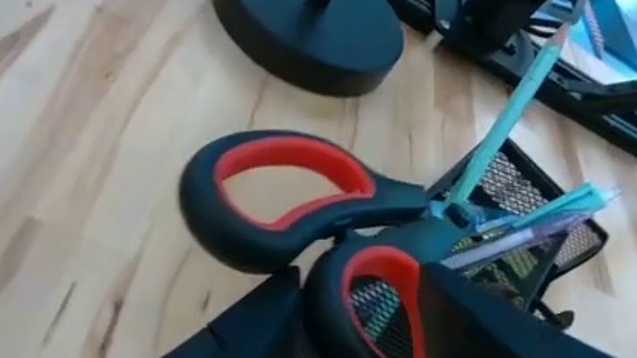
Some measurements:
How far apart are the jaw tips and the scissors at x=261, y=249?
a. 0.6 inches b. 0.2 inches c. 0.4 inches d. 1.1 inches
d.
